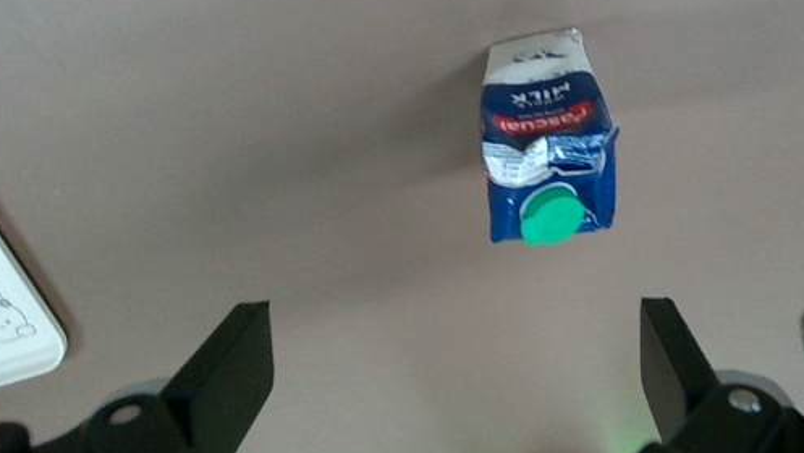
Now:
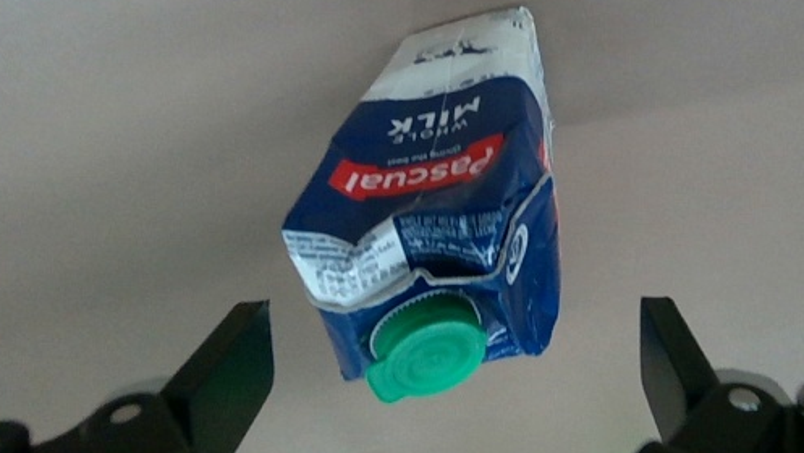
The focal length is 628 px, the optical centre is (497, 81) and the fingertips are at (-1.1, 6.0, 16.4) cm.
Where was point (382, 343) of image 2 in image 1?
[530, 209]
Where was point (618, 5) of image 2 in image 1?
[640, 30]
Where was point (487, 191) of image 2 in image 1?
[594, 125]
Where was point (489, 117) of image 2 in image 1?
[578, 93]
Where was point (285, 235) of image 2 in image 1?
[484, 145]
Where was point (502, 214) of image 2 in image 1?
[602, 136]
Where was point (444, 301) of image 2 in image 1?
[562, 189]
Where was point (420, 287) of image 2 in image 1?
[554, 177]
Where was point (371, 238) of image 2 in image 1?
[532, 146]
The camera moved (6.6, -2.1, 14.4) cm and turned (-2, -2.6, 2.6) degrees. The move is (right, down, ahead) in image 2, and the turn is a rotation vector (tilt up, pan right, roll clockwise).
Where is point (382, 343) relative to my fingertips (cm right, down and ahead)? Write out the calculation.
Match in image 1: (530, 209)
Lens distortion: small
Without the rotation = (530, 209) rotated by (2, 2.6, -2.6) degrees = (564, 184)
Parallax in x = 564 − 382 = 182 px
Pixels from centre = 564 − 497 = 67 px
Depth = (focal length × move right − pixels from centre × move ahead) ÷ parallax = (628 × 6.6 − 67 × 14.4) ÷ 182 = (4144.8 − 964.8) ÷ 182 = 3180 ÷ 182 = 17.5 cm
Right of the camera = (x − centre x) × depth ÷ focal length = (382 − 497) × 17.5 ÷ 628 = -3.2 cm
Down from the camera = (y − centre y) × depth ÷ focal length = (343 − 81) × 17.5 ÷ 628 = 7.3 cm
From the fingertips = (right, down, depth) − fingertips = (-3.2, 7.3, 17.5) − (-1.1, 6.0, 16.4) = (-2.1, 1.3, 1.1) cm
If I closed now, would that point be between the fingertips? maybe
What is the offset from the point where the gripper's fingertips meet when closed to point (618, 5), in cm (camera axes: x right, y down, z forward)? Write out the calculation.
Match in image 1: (640, 30)
Lens distortion: small
Without the rotation = (640, 30) rotated by (2, 2.6, -2.6) degrees = (668, 0)
Parallax in x = 668 − 618 = 50 px
Pixels from centre = 668 − 497 = 171 px
Depth = (focal length × move right − pixels from centre × move ahead) ÷ parallax = (628 × 6.6 − 171 × 14.4) ÷ 50 = (4144.8 − 2462.4) ÷ 50 = 1682.4 ÷ 50 = 33.6 cm
Right of the camera = (x − centre x) × depth ÷ focal length = (618 − 497) × 33.6 ÷ 628 = 6.5 cm
Down from the camera = (y − centre y) × depth ÷ focal length = (5 − 81) × 33.6 ÷ 628 = -4.1 cm
From the fingertips = (right, down, depth) − fingertips = (6.5, -4.1, 33.6) − (-1.1, 6.0, 16.4) = (7.6, -10.1, 17.2) cm
If I closed now, would that point be between the fingertips? no
